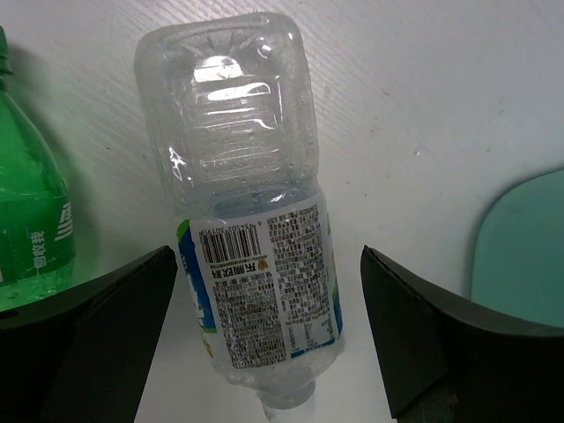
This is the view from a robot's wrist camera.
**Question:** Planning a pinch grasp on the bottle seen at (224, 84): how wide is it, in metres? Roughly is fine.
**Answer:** 0.06 m

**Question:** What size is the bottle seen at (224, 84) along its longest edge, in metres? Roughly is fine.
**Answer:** 0.20 m

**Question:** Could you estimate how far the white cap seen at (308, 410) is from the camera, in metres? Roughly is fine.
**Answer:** 0.24 m

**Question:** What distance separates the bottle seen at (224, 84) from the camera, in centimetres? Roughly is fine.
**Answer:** 17 cm

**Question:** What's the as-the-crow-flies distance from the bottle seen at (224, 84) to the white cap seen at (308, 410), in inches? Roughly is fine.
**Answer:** 9 in

